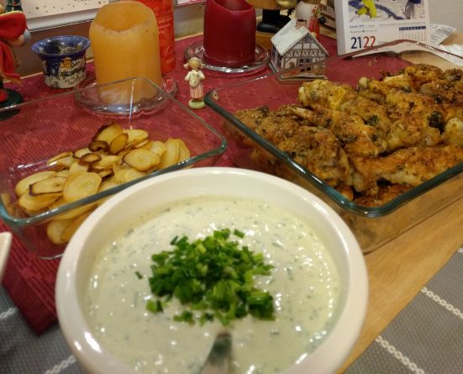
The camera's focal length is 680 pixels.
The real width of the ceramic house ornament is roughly 2.6 inches.
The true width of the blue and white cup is 2.6 inches.
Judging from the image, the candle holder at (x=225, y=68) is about 4.7 inches long.
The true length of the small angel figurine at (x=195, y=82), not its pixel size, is 2.5 inches.
